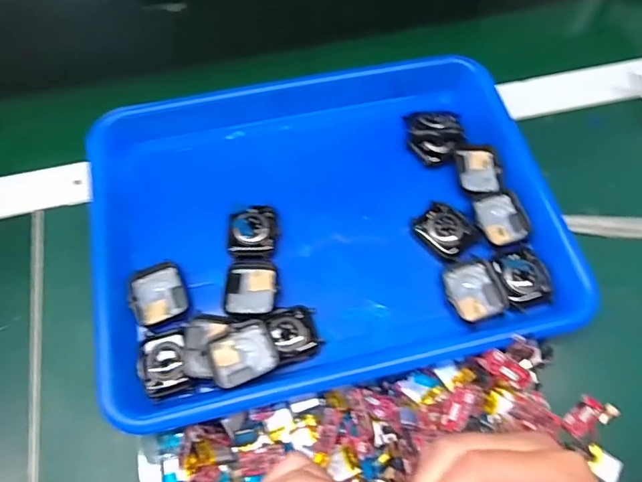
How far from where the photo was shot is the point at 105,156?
0.366m

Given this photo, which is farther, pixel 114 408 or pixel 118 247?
pixel 118 247

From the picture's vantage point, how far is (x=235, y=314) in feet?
1.080

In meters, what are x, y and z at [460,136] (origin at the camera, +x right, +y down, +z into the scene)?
(0.112, -0.084, 0.391)

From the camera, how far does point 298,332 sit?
32.5 centimetres

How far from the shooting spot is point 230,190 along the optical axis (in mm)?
390

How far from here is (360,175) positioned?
15.43 inches

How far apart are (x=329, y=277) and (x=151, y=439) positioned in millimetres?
158

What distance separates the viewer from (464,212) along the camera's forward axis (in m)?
0.364

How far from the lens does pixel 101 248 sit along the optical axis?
337mm

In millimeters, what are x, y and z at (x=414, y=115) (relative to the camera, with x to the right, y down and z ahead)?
(76, -103, 398)

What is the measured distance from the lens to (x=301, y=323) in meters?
0.329

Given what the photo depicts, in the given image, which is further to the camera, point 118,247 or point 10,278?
point 10,278

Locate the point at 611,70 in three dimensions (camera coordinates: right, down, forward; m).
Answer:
(0.267, -0.156, 0.448)

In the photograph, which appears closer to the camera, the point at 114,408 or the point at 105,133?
the point at 114,408

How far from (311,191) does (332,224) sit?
36 millimetres

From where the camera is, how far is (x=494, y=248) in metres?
0.354

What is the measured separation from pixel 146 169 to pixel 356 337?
0.206m

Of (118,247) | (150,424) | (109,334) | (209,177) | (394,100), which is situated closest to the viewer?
(150,424)

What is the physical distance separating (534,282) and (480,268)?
0.038 meters

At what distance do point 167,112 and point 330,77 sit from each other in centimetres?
14.5

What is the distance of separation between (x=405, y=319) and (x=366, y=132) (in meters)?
0.169

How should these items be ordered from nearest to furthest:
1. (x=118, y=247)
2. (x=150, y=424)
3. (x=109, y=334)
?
(x=150, y=424) < (x=109, y=334) < (x=118, y=247)
